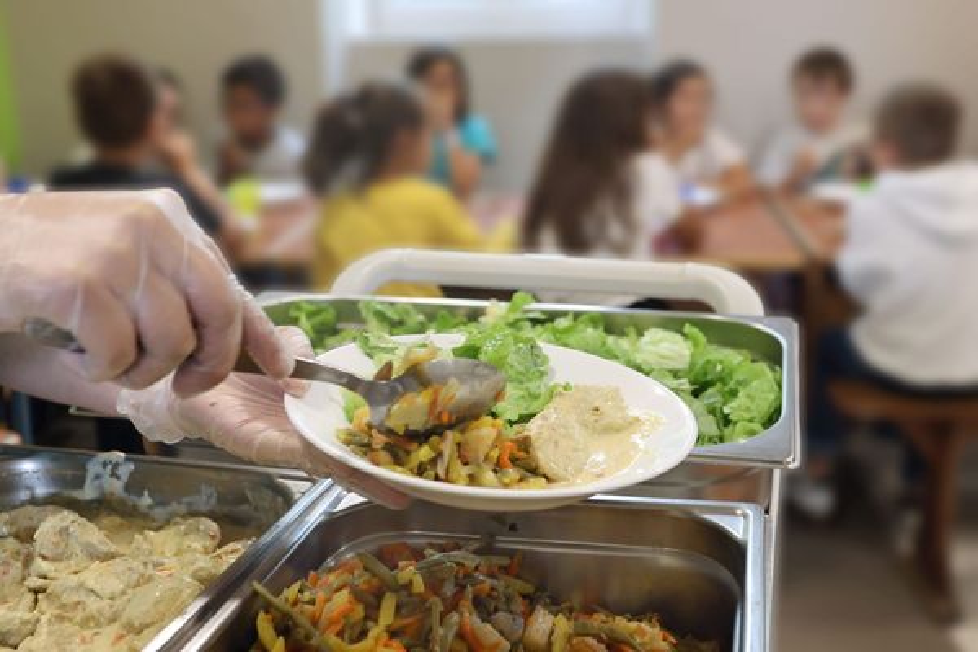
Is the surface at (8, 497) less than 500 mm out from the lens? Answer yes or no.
no

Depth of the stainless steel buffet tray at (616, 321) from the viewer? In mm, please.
approx. 1361 mm

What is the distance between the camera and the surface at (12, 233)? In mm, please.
approx. 939 mm

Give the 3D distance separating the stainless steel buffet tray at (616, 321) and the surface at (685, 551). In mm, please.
approx. 299 mm

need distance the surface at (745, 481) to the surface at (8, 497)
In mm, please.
approx. 536 mm

